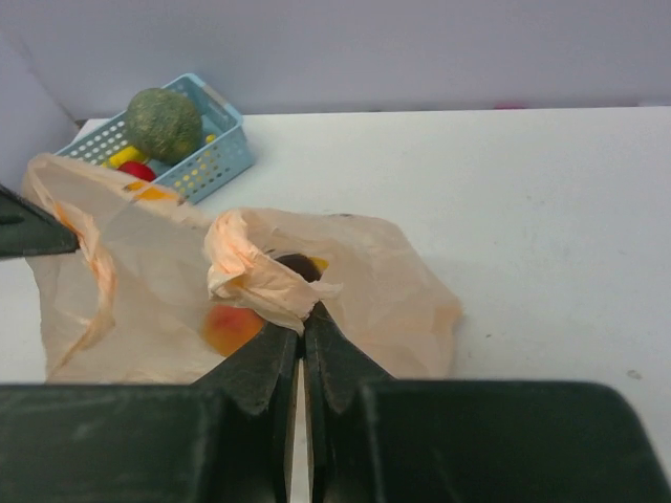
closer one? point column 633, row 464 / the rough green ball at pixel column 161, row 123
Reply in plain English.
That's point column 633, row 464.
What's the camera depth reading for point column 231, row 272, in centimetres? Reply in plain English.
Looks like 10.3 cm.
What's the depth to point column 637, row 121, in centimetres? Reply in plain English.
About 61.1 cm.
Depth estimate for point column 552, row 110, please. Use centimetres. Reply in plain English.
Roughly 65.2 cm.
What is the distance between the camera and point column 374, row 48, in centimetres? Reply in plain English.
65.0 cm, roughly.
How far away does point column 425, row 137 sit from the point where this was shot, in centimetres? Reply in plain English.
Roughly 67.3 cm from the viewpoint.
Can you tell how far point column 405, row 217 is from the camera, in centimetres? Reply in plain English.
Estimated at 59.5 cm.
